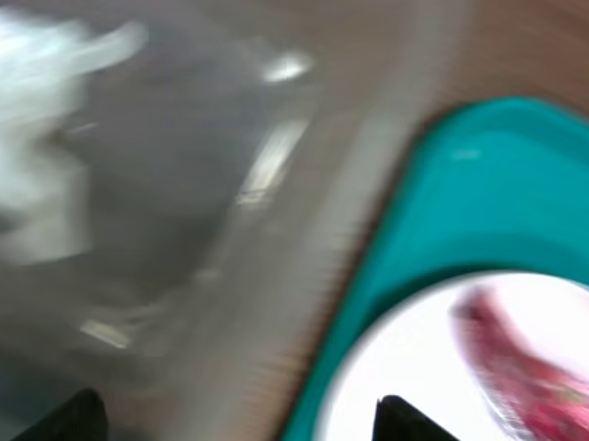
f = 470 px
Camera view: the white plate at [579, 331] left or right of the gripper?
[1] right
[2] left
[1]
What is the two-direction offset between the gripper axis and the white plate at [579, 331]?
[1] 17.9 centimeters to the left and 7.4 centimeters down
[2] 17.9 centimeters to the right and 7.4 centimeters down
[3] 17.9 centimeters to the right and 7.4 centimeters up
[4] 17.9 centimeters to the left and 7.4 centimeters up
[2]
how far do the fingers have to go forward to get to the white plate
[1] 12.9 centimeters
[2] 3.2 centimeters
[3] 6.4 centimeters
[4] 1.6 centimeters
[1]
